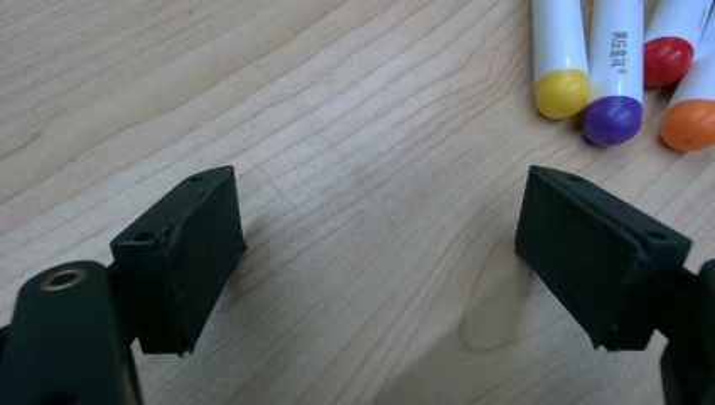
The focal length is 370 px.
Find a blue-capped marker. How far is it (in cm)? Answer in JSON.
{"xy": [614, 110], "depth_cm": 10.4}
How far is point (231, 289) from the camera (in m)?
0.10
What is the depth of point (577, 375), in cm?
8.8
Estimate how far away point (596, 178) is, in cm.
11.0
